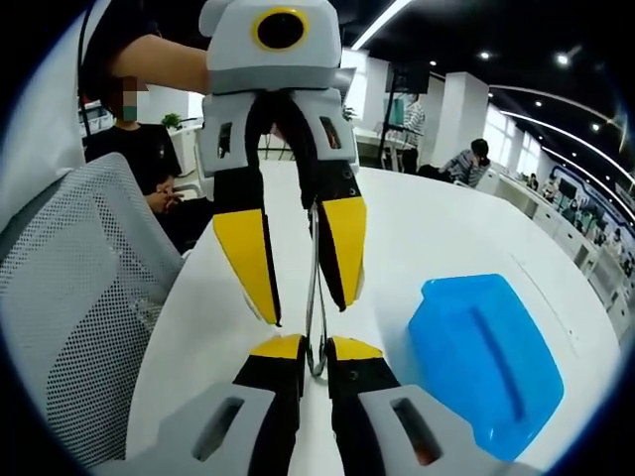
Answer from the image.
How far from the camera would you say the container at [446, 337] is?
Approximately 4.5 inches.

From the camera's point of view, which is nearer: the table at [398, 229] or point [209, 303]?
Should be point [209, 303].

Of point [481, 325] and point [192, 133], which has the smaller depth?
Point [481, 325], I think.

How far is point [209, 348] from me, looking through this camera?
About 5.3 inches.

Say the depth of point [246, 368].
It's roughly 2.7 inches from the lens.

200 inches: is point [411, 162] farther than that from the camera?
nope

what's the real distance the table at [398, 229] to the container at [446, 337]
It's about 9.1 inches.

depth of point [479, 250]
11.9 inches.

